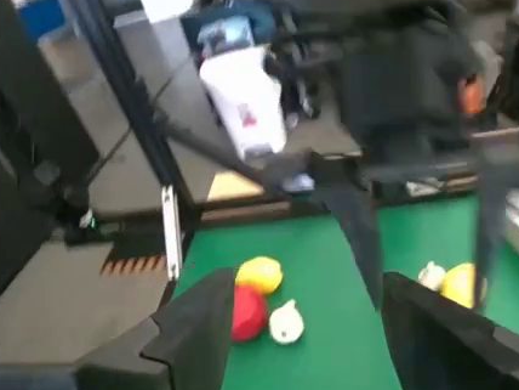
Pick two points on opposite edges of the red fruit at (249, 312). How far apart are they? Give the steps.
True size: about 6.4 cm
Opposite edges: (248, 339), (251, 288)
Size in the image = sqrt((251 - 248)^2 + (339 - 288)^2) = 51 px
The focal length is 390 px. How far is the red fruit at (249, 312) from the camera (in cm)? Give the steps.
Distance from the camera = focal length * true size / size in the image = 390 * 6.4 / 51 = 48.9 cm
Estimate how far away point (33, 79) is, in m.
2.70
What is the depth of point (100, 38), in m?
0.53
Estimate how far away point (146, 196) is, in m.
2.67
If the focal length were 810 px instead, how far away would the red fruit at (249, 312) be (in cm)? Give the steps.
Distance from the camera = focal length * true size / size in the image = 810 * 6.4 / 51 = 101.6 cm
